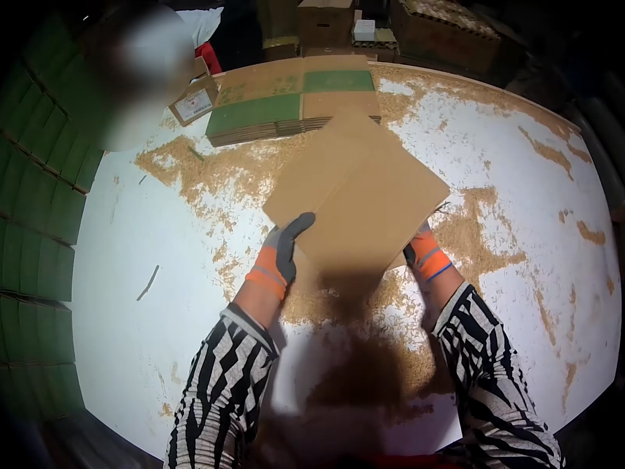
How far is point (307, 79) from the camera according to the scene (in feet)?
1.83

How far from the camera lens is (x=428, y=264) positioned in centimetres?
35.0

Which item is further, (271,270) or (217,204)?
(217,204)

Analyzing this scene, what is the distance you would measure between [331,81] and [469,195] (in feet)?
1.50

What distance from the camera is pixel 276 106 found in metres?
0.53

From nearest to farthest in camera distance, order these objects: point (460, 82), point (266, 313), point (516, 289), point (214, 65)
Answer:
point (266, 313) < point (516, 289) < point (460, 82) < point (214, 65)

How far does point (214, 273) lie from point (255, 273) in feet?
0.63

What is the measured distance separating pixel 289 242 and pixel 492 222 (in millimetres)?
481

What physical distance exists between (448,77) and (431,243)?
2.193ft

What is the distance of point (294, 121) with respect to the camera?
524 millimetres

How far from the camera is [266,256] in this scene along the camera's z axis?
1.174 ft

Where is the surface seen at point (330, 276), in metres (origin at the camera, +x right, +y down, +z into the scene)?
(0.028, 0.064, 0.366)

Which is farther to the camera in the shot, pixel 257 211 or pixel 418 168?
pixel 257 211

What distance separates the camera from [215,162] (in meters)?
0.57

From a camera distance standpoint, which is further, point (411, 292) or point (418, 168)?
point (411, 292)

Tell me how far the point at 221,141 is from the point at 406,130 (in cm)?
48.5

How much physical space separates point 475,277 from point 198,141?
802 mm

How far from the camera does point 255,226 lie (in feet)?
1.67

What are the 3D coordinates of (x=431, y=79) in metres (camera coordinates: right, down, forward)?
(0.384, -0.530, 0.612)

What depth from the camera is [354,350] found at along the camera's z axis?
1.375 feet

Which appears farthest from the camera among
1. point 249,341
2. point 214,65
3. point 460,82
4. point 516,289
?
point 214,65

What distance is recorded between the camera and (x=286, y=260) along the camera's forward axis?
36.8 centimetres

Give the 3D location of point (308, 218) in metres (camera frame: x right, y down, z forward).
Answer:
(-0.007, -0.026, 0.390)
